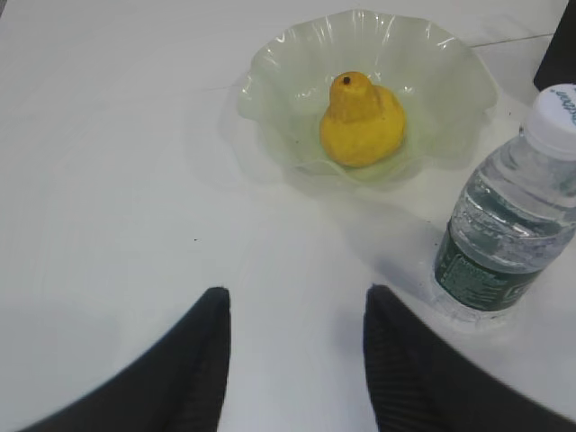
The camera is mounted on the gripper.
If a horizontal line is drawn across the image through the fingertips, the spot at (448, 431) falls below it.
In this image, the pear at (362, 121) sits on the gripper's right.
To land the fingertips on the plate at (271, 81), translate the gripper 22 millimetres left, 27 millimetres up and 344 millimetres forward.
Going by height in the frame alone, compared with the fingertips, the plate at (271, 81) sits higher.
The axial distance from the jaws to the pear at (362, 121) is 259 millimetres.
